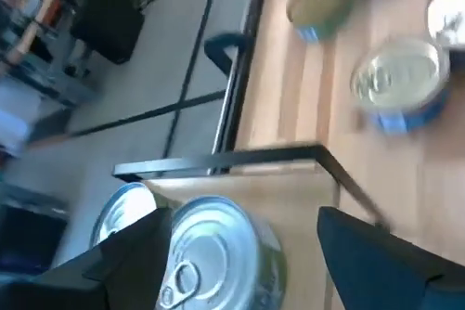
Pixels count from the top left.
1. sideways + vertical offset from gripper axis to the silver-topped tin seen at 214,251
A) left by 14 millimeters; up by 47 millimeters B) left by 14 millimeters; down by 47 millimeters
B)
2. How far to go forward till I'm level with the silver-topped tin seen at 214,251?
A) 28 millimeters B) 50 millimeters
B)
